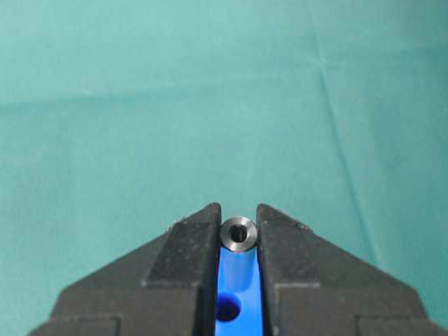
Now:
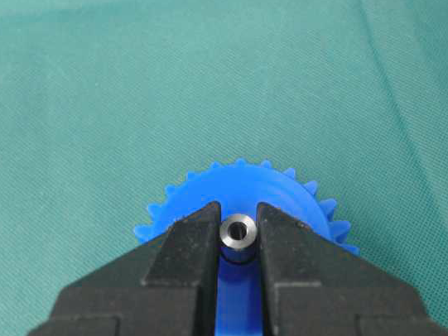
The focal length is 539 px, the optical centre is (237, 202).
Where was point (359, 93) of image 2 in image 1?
[324, 178]
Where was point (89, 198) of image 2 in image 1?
[109, 258]
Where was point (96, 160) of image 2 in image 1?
[114, 227]
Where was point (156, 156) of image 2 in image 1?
[162, 224]
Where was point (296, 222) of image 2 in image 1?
on the gripper
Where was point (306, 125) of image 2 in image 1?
[281, 203]
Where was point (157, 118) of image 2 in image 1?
[163, 193]
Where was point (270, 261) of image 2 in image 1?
on the gripper
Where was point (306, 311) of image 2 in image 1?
on the gripper
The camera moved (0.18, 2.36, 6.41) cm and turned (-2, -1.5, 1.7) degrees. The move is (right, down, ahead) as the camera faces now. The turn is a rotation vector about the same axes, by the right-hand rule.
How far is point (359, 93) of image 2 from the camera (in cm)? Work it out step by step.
Match in image 1: (324, 178)
Lens distortion: small
Without the rotation = (324, 178) rotated by (2, 1.5, -1.7) degrees = (338, 156)
Parallax in y = 156 − 93 = 63 px
Pixels from centre = 156 − 202 = -46 px
Depth = (focal length × move down − pixels from centre × move ahead) ÷ parallax = (539 × 2.36 − (-46) × 6.41) ÷ 63 = (1272.04 − (-294.86)) ÷ 63 = 1566.9 ÷ 63 = 24.9 cm
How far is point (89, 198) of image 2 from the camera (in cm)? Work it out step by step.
Match in image 1: (109, 258)
Lens distortion: small
Without the rotation = (109, 258) rotated by (2, 1.5, -1.7) degrees = (126, 242)
Parallax in y = 242 − 198 = 44 px
Pixels from centre = 242 − 202 = 40 px
Depth = (focal length × move down − pixels from centre × move ahead) ÷ parallax = (539 × 2.36 − 40 × 6.41) ÷ 44 = (1272.04 − 256.4) ÷ 44 = 1015.64 ÷ 44 = 23.1 cm
